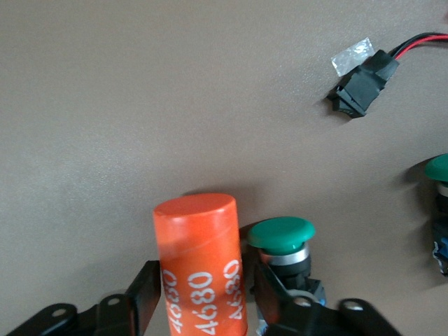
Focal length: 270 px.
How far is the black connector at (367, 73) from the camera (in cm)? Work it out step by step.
True span ~ 3.9 cm
Edge pixels: (341, 111), (383, 51)
Span in the image = sqrt((383 - 341)**2 + (111 - 51)**2) = 73 px
Depth = focal length * true span / span in the image = 270 * 3.9 / 73 = 14.4 cm
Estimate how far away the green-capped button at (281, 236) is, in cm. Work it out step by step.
True span ~ 3.7 cm
Edge pixels: (248, 236), (312, 236)
Span in the image = 312 - 248 = 64 px
Depth = focal length * true span / span in the image = 270 * 3.7 / 64 = 15.6 cm
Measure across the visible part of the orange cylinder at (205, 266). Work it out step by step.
True span ~ 4.2 cm
Edge pixels: (162, 270), (240, 263)
Span in the image = sqrt((240 - 162)**2 + (270 - 263)**2) = 78 px
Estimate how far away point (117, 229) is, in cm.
17.9
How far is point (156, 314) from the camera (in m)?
0.19
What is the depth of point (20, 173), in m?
0.18
